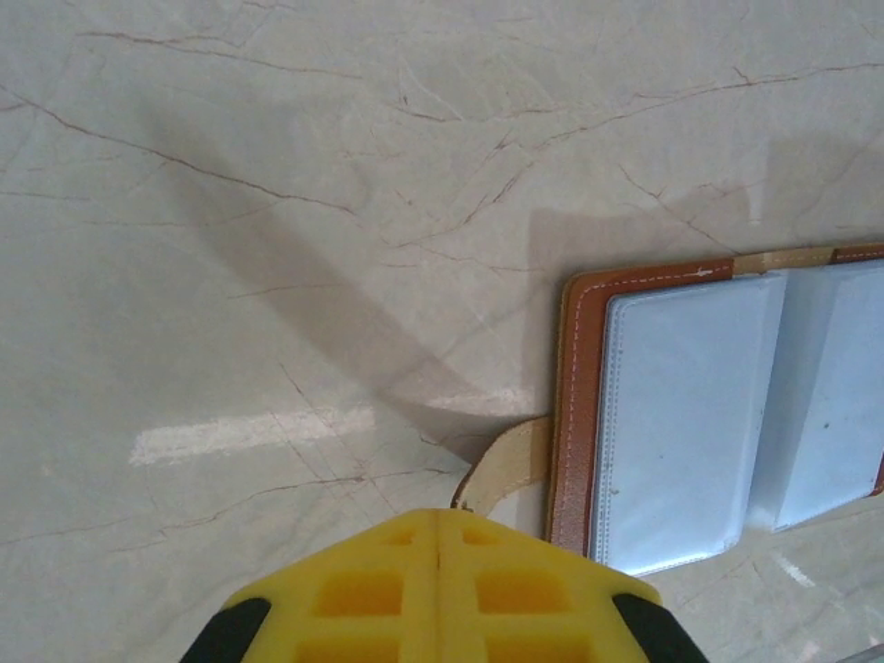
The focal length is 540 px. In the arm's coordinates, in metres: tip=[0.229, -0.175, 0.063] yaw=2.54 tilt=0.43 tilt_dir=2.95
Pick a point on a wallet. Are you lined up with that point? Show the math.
Wallet: at (720, 394)
Spot straight below the gripper: (363, 425)
Gap right in the image ≈ 0.105 m
Gap up in the image ≈ -0.004 m
Image right, in the arm's axes = (cos(yaw), sin(yaw)) = (cos(2.54), sin(2.54)) = (-0.824, 0.566)
Image up, in the arm's axes = (-sin(yaw), cos(yaw)) = (-0.566, -0.824)
Move = gap right × image right + gap up × image up = 0.105 × (-0.824, 0.566) + (-0.004) × (-0.566, -0.824) = (-0.084, 0.063) m
Goal = tip + move = (0.229, -0.175) + (-0.084, 0.063) = (0.145, -0.112) m
Distance to move = √((-0.084)² + 0.063²) = 0.105 m
Lined up (within 0.02 m)? 0.105 ≥ 0.02, so no
